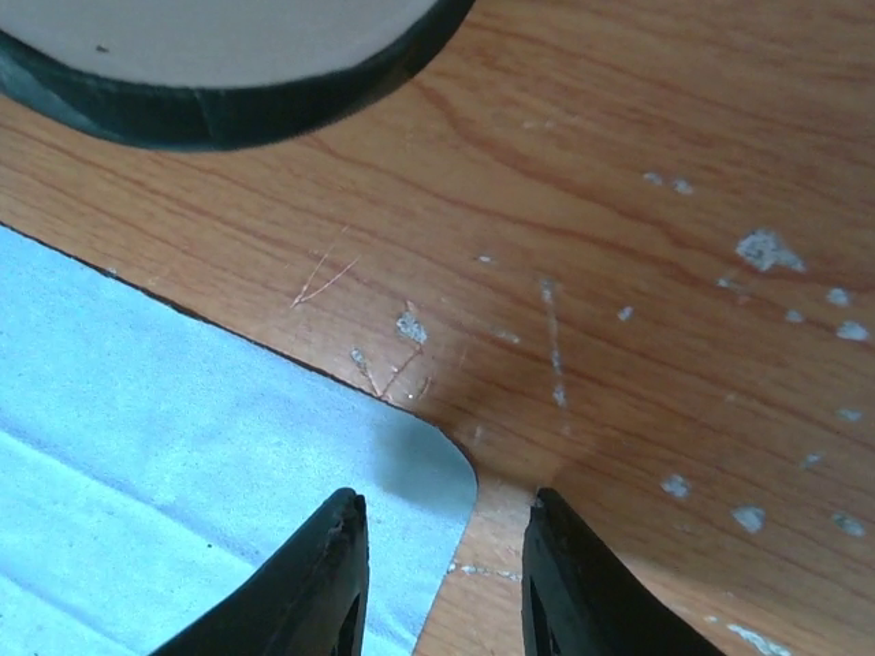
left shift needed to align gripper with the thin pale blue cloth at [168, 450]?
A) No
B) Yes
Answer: B
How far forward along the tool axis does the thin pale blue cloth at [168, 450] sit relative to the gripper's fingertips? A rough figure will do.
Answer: 2 cm
